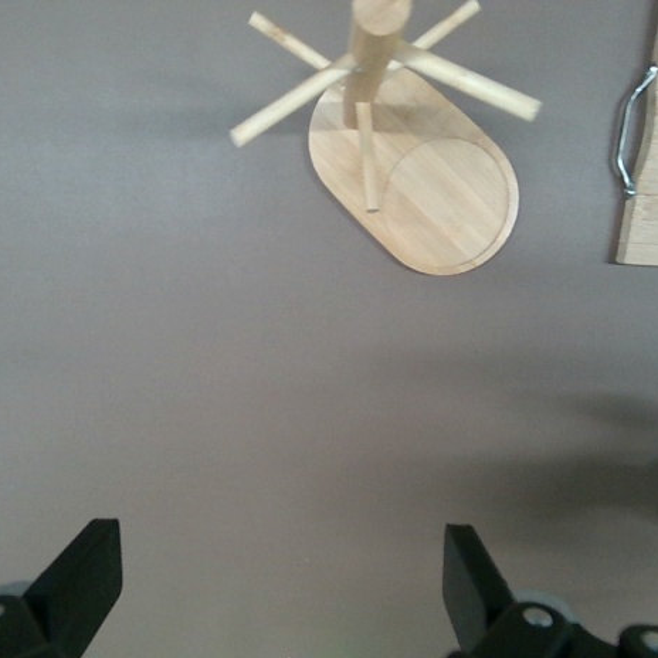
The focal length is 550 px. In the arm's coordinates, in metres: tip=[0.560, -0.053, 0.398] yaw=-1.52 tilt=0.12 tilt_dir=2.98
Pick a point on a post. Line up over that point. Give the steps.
Post: at (380, 36)
Spot straight below the gripper: (317, 327)
Error right in the picture ≈ 0.039 m
Error up in the picture ≈ 0.177 m
Picture right, in the arm's axes = (cos(yaw), sin(yaw)) = (cos(-1.52), sin(-1.52)) = (0.051, -0.999)
Picture up, in the arm's axes = (-sin(yaw), cos(yaw)) = (0.999, 0.051)
Move = error right × picture right + error up × picture up = 0.039 × (0.051, -0.999) + 0.177 × (0.999, 0.051) = (0.179, -0.030) m
Target = tip + move = (0.560, -0.053) + (0.179, -0.030) = (0.739, -0.083) m
Length of the move = √(0.179² + (-0.030)²) = 0.181 m
Lined up already (within 0.02 m)? 0.181 ≥ 0.02, so no
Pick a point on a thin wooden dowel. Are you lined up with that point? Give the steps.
Thin wooden dowel: at (419, 60)
Spot straight below the gripper: (317, 327)
Error right in the picture ≈ 0.060 m
Error up in the picture ≈ 0.176 m
Picture right, in the arm's axes = (cos(yaw), sin(yaw)) = (cos(-1.52), sin(-1.52)) = (0.051, -0.999)
Picture up, in the arm's axes = (-sin(yaw), cos(yaw)) = (0.999, 0.051)
Move = error right × picture right + error up × picture up = 0.060 × (0.051, -0.999) + 0.176 × (0.999, 0.051) = (0.179, -0.051) m
Target = tip + move = (0.560, -0.053) + (0.179, -0.051) = (0.739, -0.104) m
Length of the move = √(0.179² + (-0.051)²) = 0.186 m
Lined up (within 0.02 m)? 0.186 ≥ 0.02, so no
